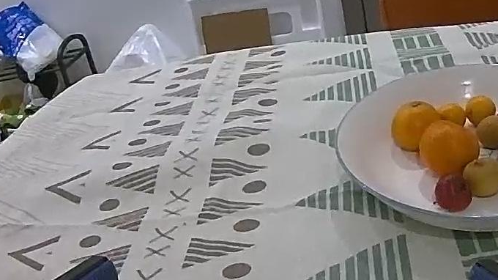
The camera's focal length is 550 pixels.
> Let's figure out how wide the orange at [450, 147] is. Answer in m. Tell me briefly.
To grasp the orange at [450, 147], the gripper must open about 0.039 metres.
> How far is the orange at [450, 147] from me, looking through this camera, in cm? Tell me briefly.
The estimated depth of the orange at [450, 147] from the camera is 35.8 centimetres.
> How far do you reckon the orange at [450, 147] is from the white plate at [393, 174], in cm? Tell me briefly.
The Euclidean distance from the orange at [450, 147] to the white plate at [393, 174] measures 5.0 centimetres.
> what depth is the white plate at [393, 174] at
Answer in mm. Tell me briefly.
The distance from the camera to the white plate at [393, 174] is 389 millimetres.
